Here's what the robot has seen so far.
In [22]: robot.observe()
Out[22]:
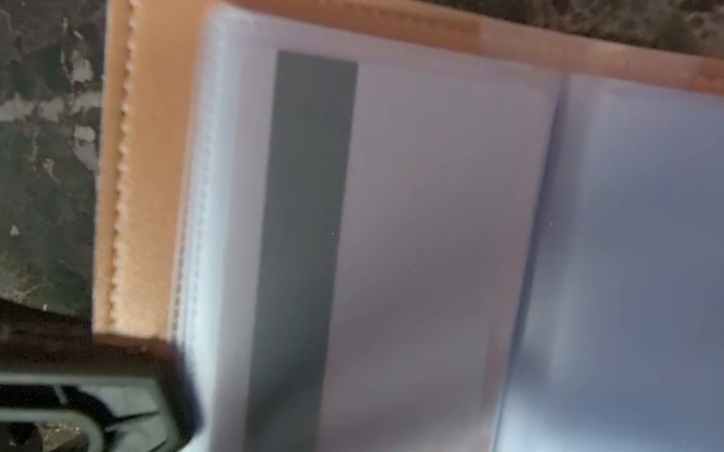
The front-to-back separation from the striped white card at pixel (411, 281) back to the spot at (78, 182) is 9 centimeters.
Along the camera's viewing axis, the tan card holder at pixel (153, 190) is 11 centimeters out.
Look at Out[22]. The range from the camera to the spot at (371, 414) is 11 centimeters.
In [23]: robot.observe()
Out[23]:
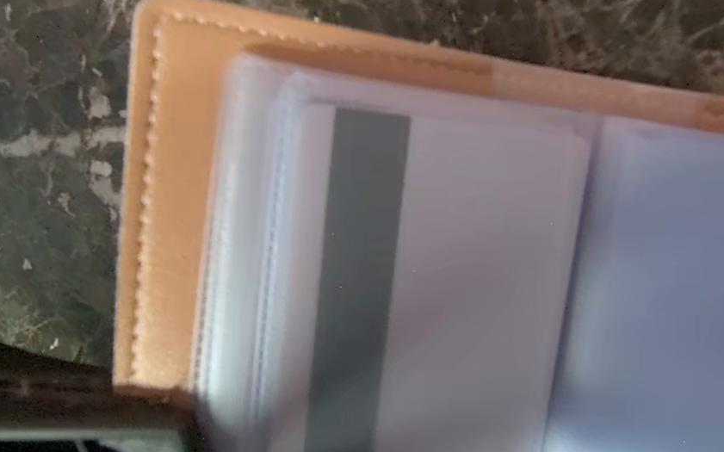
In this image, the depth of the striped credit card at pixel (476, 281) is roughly 10 centimeters.
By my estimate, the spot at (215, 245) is 9 centimeters from the camera.
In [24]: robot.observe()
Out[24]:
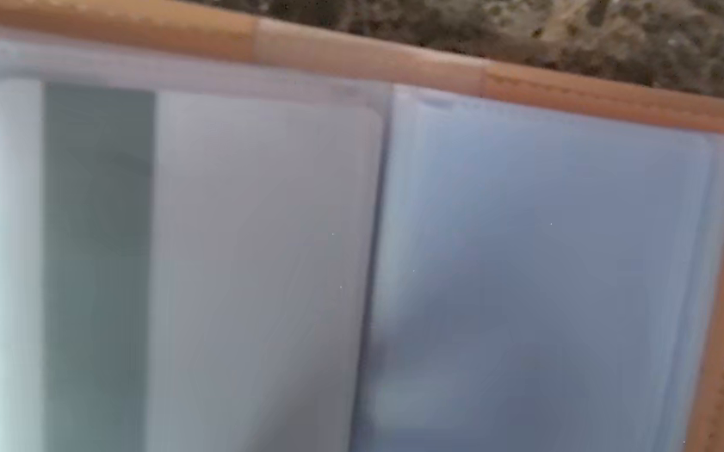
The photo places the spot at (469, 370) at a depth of 11 centimeters.
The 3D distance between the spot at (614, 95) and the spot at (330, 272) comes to 6 centimeters.
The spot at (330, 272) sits 10 centimeters from the camera.
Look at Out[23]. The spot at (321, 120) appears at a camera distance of 9 centimeters.
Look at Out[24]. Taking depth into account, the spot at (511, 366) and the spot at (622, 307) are 2 centimeters apart.
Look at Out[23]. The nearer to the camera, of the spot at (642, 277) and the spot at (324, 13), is the spot at (642, 277).
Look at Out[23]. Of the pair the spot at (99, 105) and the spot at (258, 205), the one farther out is the spot at (99, 105).
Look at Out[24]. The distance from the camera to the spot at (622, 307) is 10 centimeters.
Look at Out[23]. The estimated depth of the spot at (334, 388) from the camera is 10 centimeters.
